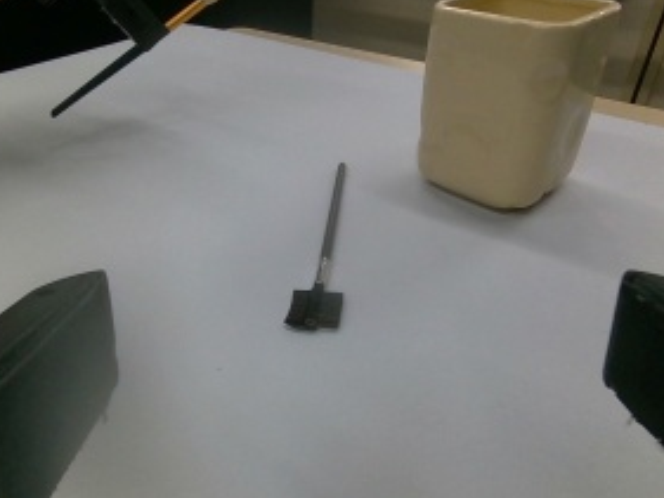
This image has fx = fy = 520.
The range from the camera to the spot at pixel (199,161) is 376 mm.
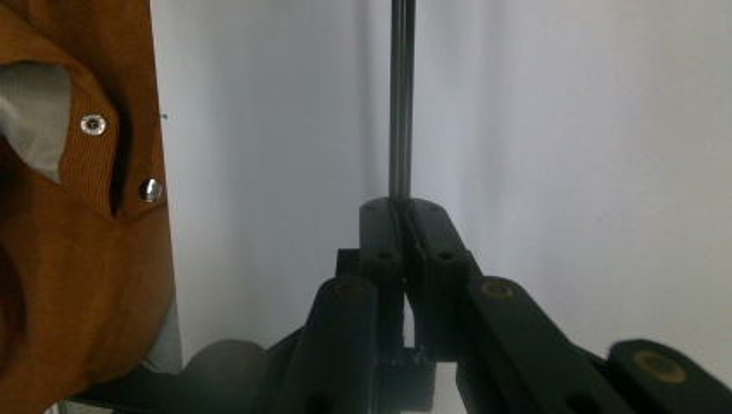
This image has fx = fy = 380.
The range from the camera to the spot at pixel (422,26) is 146 mm.
